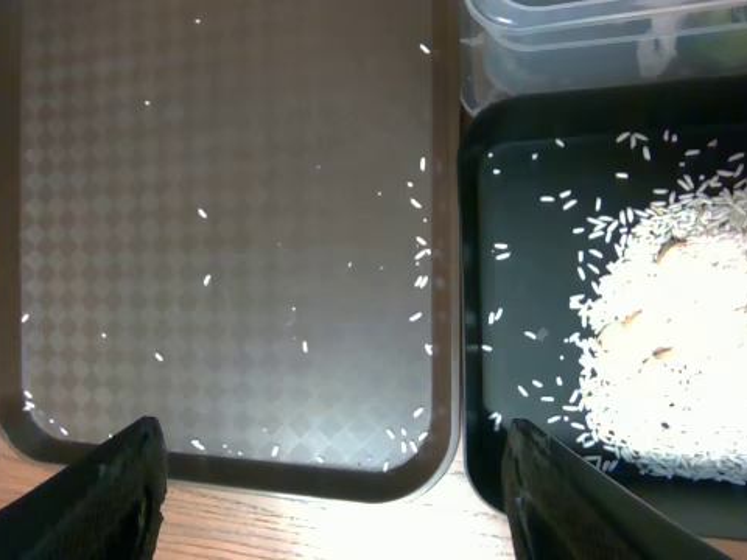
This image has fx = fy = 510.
- What forward distance along the tool axis separates the fingertips from the black tray seen at 711,109?
- Along where the gripper points, the separation between its tips and the black tray seen at 711,109 is 16.8 cm.
- gripper to the black tray seen at 711,109: go left or go right?
- Relative to the gripper, the black tray seen at 711,109 is on the right.
- Does the robot need to move its hand up or down, as its camera sees things, to point at the black tray seen at 711,109?
- To be aimed dead at the black tray seen at 711,109, I should move in my camera view up.
